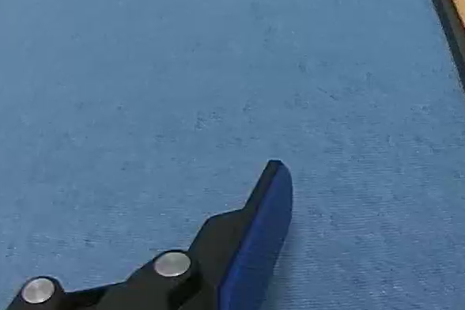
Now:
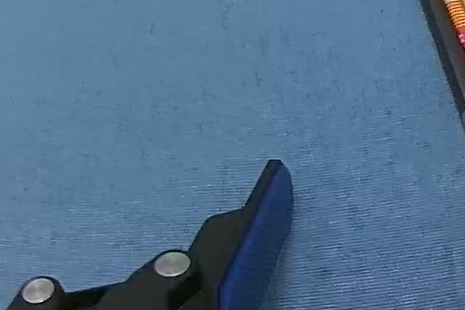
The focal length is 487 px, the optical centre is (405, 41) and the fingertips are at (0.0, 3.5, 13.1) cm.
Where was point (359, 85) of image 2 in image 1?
[392, 110]
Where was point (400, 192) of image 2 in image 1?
[429, 210]
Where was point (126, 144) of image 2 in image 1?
[158, 151]
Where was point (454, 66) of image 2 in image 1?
out of view
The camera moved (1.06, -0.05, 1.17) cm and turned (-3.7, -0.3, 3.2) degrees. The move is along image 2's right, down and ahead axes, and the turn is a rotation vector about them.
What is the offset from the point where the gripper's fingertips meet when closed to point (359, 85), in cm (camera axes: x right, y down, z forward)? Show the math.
In image 1: (392, 110)
Lens distortion: small
With the camera's turn undone = (392, 110) rotated by (3.7, 0.3, -3.2) degrees = (398, 79)
Parallax in x = 398 - 359 = 39 px
Pixels from centre = 398 - 405 = -7 px
Depth = (focal length * move right - pixels from centre * move ahead) / parallax = (487 * 1.06 - (-7) * 1.17) / 39 = (516.22 - (-8.19)) / 39 = 524.41 / 39 = 13.4 cm
Right of the camera = (x - centre x) * depth / focal length = (359 - 405) * 13.4 / 487 = -1.3 cm
Down from the camera = (y - centre y) * depth / focal length = (85 - 41) * 13.4 / 487 = 1.2 cm
From the fingertips = (right, down, depth) - fingertips = (-1.3, 1.2, 13.4) - (0.0, 3.5, 13.1) = (-1.3, -2.3, 0.3) cm
Between the fingers? no
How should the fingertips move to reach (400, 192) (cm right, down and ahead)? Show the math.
In image 1: (429, 210)
Lens distortion: small
With the camera's turn undone = (429, 210) rotated by (3.7, 0.3, -3.2) degrees = (439, 174)
Parallax in x = 439 - 400 = 39 px
Pixels from centre = 439 - 405 = 34 px
Depth = (focal length * move right - pixels from centre * move ahead) / parallax = (487 * 1.06 - 34 * 1.17) / 39 = (516.22 - 39.78) / 39 = 476.44 / 39 = 12.2 cm
Right of the camera = (x - centre x) * depth / focal length = (400 - 405) * 12.2 / 487 = -0.1 cm
Down from the camera = (y - centre y) * depth / focal length = (192 - 41) * 12.2 / 487 = 3.8 cm
From the fingertips = (right, down, depth) - fingertips = (-0.1, 3.8, 12.2) - (0.0, 3.5, 13.1) = (-0.1, 0.3, -0.9) cm
Between the fingers? yes
